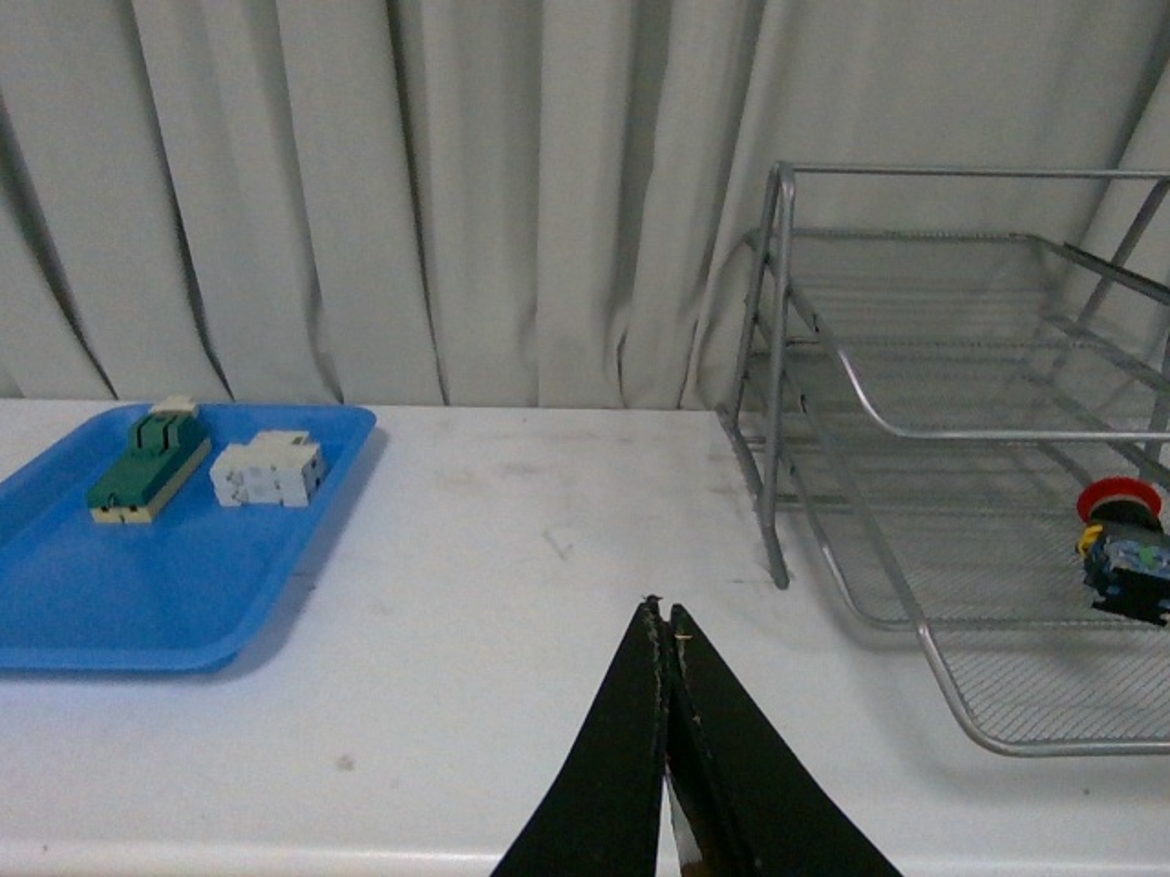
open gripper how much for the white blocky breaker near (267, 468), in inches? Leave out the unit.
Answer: 3.4
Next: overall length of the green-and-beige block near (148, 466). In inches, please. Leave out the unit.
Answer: 4.8
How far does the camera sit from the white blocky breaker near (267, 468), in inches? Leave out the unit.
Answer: 22.6
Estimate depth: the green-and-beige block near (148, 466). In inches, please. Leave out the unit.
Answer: 23.2
